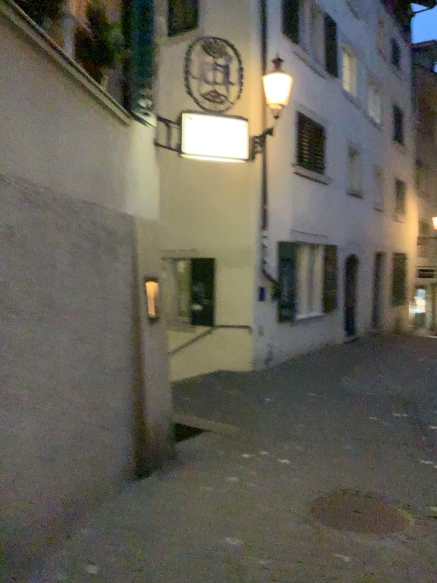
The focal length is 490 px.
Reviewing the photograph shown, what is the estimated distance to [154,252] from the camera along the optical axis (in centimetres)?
467

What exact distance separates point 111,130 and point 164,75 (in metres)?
1.10

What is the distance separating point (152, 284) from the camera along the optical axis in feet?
14.4

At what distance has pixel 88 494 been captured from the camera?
10.2 ft

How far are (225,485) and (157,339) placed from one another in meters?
1.36

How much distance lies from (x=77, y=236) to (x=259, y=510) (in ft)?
7.42

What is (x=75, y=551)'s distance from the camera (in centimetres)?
262

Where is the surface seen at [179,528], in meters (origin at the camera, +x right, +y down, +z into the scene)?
(-0.24, 1.53, 3.06)

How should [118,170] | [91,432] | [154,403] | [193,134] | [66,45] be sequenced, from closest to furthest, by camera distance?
[66,45]
[91,432]
[118,170]
[154,403]
[193,134]

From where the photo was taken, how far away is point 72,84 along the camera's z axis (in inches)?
111

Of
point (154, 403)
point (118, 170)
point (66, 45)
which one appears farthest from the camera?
point (154, 403)

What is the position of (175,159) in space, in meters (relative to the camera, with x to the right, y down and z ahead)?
(-0.42, -1.24, 4.82)

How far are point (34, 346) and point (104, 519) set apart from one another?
1.38m

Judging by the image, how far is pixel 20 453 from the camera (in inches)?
90.5

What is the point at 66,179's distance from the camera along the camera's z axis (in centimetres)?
279

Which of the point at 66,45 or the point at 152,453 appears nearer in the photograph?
the point at 66,45

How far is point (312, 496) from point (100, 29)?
12.1 ft

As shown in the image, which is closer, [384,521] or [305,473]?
[384,521]

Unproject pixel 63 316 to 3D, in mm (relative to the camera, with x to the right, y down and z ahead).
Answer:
(-882, 180, 2791)

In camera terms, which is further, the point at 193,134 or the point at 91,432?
the point at 193,134

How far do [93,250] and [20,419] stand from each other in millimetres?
1259

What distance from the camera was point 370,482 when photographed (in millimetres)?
4238

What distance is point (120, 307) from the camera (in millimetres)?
3738
